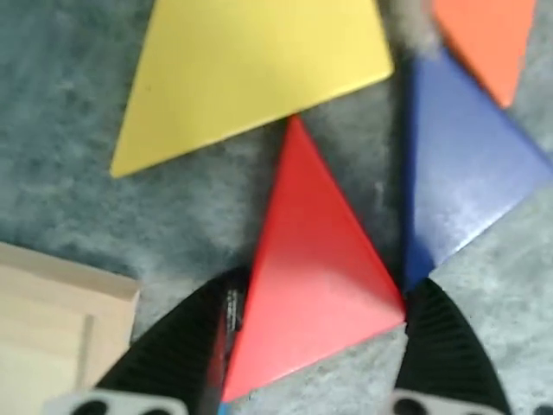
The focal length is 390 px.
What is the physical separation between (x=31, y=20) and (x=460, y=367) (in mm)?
121

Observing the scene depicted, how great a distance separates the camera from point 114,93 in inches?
3.69

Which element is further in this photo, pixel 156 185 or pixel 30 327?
pixel 30 327

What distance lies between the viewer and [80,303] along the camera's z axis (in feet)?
0.365

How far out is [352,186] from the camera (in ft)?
0.338

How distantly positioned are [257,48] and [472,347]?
0.079 m

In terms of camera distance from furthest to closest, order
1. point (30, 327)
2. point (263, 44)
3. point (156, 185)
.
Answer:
point (30, 327) > point (156, 185) > point (263, 44)

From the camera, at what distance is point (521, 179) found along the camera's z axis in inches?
3.60

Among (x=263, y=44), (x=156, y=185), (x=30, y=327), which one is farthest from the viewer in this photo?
(x=30, y=327)

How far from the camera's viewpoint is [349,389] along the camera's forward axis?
5.42 inches

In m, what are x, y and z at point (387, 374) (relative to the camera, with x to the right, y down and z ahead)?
(0.035, 0.057, 0.134)

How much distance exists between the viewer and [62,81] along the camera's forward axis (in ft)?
0.304

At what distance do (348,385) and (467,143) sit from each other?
0.303 ft

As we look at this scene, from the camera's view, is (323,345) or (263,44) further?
(323,345)

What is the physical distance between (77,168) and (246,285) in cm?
5.5

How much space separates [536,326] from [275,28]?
11.8 centimetres

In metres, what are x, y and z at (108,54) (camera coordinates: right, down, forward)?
(-0.041, -0.035, 0.090)

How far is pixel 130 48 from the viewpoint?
3.51 inches

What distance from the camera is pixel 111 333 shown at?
117mm

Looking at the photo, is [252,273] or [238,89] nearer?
[238,89]

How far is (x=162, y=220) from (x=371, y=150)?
0.060 metres

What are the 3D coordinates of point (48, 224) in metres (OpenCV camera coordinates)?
(-0.067, 0.005, 0.110)

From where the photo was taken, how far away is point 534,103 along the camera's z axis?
9.3 centimetres
